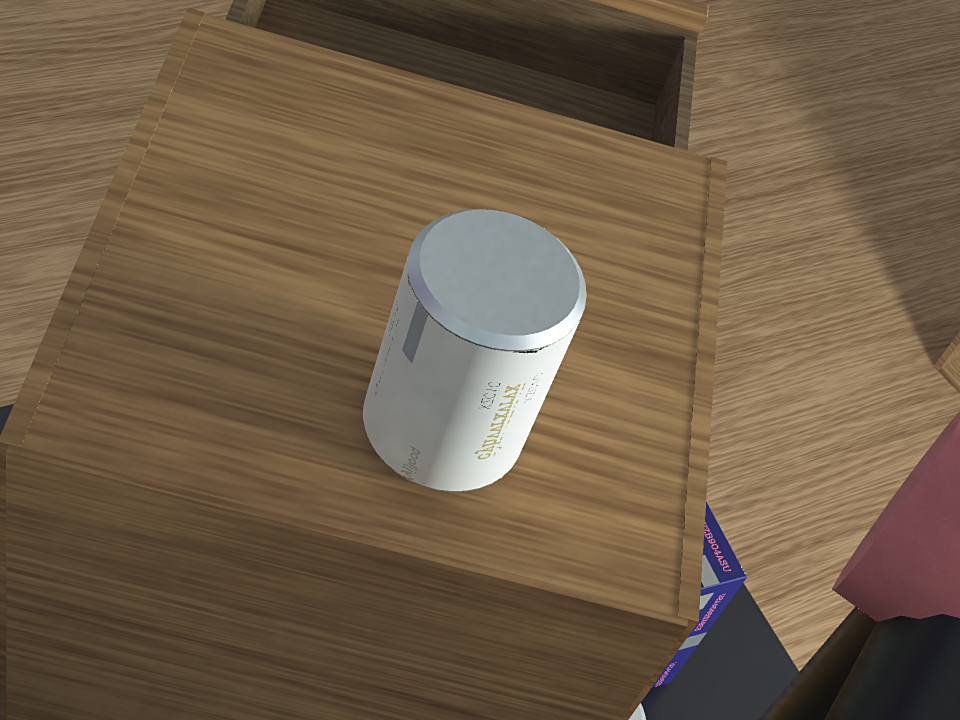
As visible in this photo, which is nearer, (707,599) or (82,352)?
(82,352)

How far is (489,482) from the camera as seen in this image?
2.233ft

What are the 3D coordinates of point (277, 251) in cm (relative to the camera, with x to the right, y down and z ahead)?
(-9.7, -5.2, 74.3)

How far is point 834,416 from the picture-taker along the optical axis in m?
2.39

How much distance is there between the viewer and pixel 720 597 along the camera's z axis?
1048 millimetres

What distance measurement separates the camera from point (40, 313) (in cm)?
216.0

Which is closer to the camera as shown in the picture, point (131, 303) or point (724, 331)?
point (131, 303)

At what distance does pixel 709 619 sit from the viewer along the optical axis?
107.6 cm

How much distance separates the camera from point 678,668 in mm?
1138

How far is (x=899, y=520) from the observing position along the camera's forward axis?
50.3 cm

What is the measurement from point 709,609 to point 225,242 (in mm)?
482

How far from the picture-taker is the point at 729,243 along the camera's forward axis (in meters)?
2.58

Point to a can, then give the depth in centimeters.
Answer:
[471, 348], 59.9 centimeters

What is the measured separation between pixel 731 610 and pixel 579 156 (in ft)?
1.66

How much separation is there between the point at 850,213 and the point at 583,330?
204.0 centimetres

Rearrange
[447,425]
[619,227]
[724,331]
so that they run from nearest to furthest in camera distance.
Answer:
[447,425]
[619,227]
[724,331]

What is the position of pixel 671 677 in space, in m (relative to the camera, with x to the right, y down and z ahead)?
(0.142, 0.236, 1.149)

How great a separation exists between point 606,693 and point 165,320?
26.7 cm
